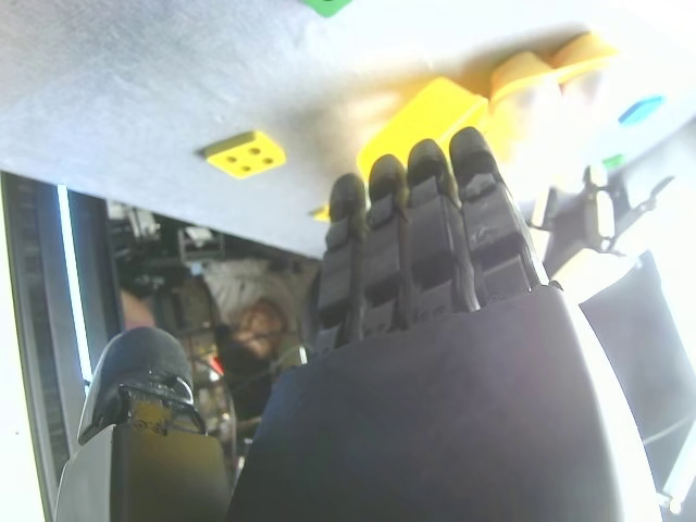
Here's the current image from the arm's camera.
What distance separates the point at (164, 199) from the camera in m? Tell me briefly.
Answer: Depth: 0.284 meters.
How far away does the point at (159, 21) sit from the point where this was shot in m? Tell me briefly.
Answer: Maybe 0.138 meters.
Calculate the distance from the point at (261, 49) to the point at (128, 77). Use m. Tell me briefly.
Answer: It's about 0.061 meters.
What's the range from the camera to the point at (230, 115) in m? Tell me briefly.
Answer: Looks like 0.205 meters.
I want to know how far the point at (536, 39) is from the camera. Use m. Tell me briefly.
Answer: It's 0.203 meters away.
